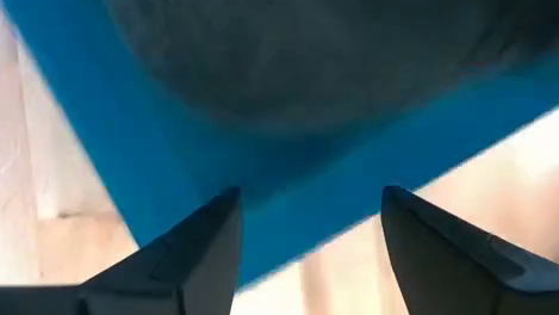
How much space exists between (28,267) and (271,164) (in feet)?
0.439

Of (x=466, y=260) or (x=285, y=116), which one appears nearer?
(x=466, y=260)

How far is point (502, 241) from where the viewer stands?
0.073 metres

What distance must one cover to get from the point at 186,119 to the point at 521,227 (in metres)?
0.185

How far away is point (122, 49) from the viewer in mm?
188

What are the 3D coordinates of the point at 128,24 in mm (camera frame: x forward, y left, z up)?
(184, 73, 64)

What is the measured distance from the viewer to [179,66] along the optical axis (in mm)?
190

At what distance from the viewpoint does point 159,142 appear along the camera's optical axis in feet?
0.616

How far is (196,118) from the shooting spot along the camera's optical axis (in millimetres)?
194

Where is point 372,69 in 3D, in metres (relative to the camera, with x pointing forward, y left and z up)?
(0.192, -0.046, 0.044)

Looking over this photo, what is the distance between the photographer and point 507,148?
7.98 inches

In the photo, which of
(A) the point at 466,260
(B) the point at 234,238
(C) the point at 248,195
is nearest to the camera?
(A) the point at 466,260

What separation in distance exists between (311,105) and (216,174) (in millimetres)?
59

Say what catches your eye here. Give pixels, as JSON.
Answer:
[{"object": "blue wall", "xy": [299, 209]}]

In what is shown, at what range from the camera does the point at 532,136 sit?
20.3 cm

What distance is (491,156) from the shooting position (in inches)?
7.99

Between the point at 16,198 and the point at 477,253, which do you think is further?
the point at 16,198

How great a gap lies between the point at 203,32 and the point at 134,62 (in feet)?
0.123
